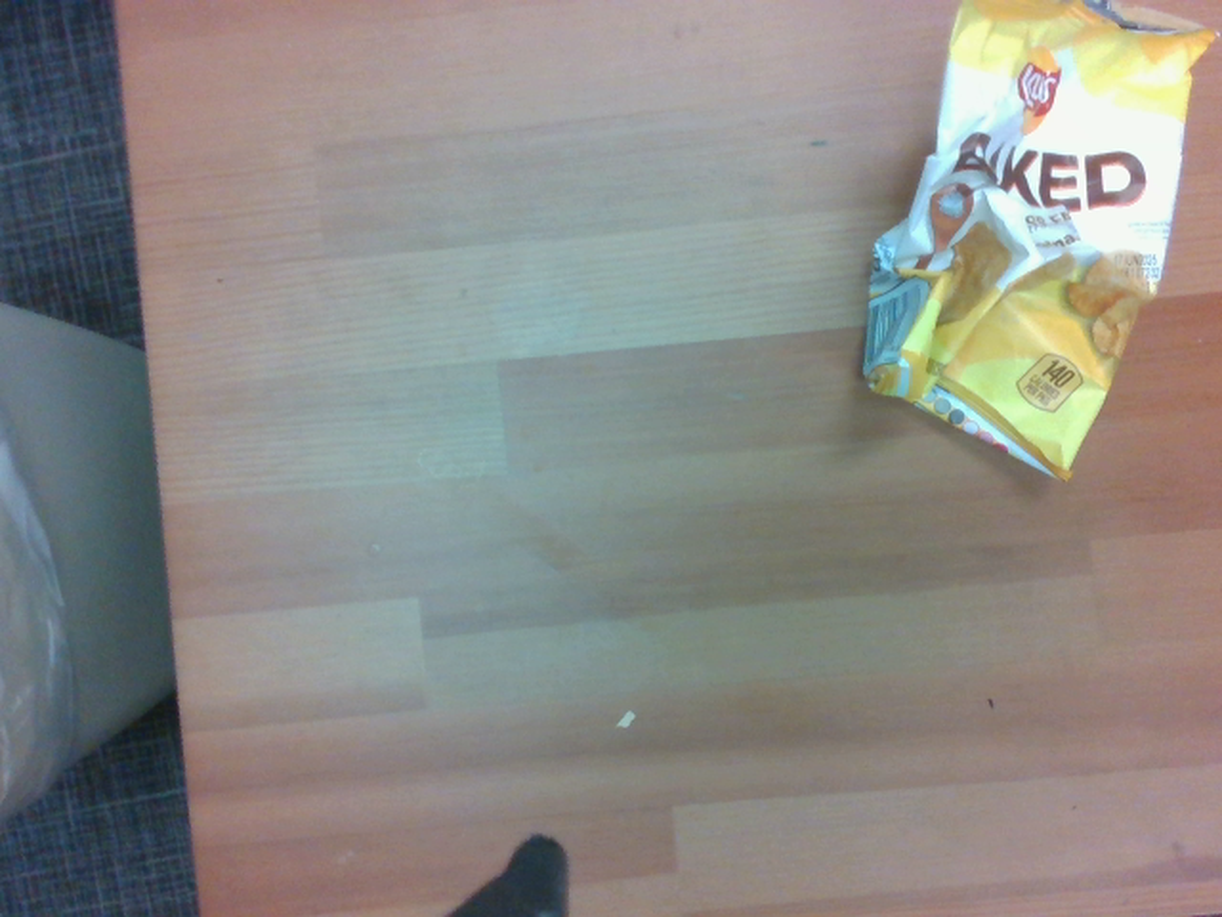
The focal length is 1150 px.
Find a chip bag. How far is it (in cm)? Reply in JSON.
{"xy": [1024, 251], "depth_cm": 38.4}
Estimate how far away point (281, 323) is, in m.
0.436
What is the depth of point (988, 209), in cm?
39.0
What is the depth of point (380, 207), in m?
0.436
